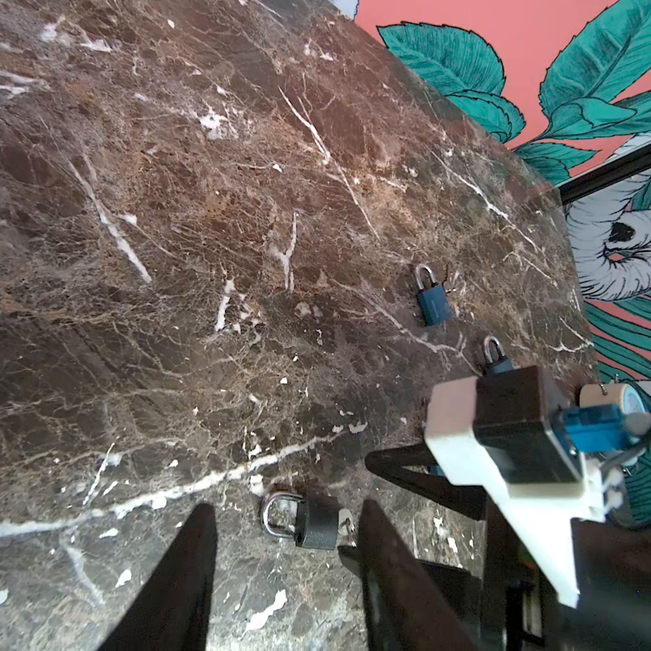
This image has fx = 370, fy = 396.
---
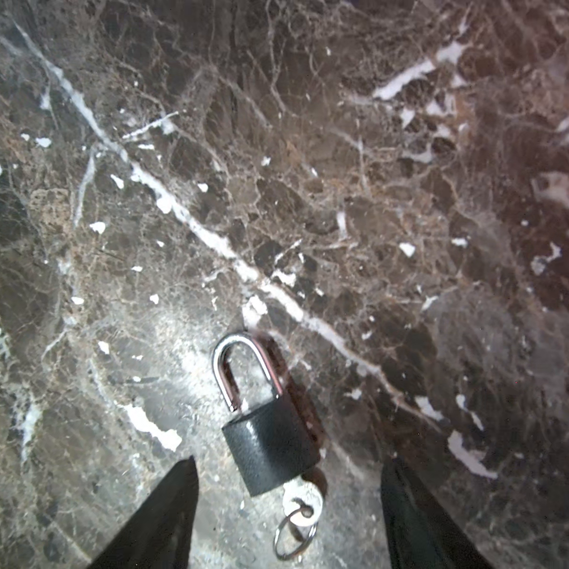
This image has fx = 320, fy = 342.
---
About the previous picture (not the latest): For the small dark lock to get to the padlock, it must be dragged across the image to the right.
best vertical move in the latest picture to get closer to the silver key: down
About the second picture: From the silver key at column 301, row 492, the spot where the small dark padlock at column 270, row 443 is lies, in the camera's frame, 13 mm left, 23 mm up and 9 mm back.
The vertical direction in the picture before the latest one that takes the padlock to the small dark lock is down.
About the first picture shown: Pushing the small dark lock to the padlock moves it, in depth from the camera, farther
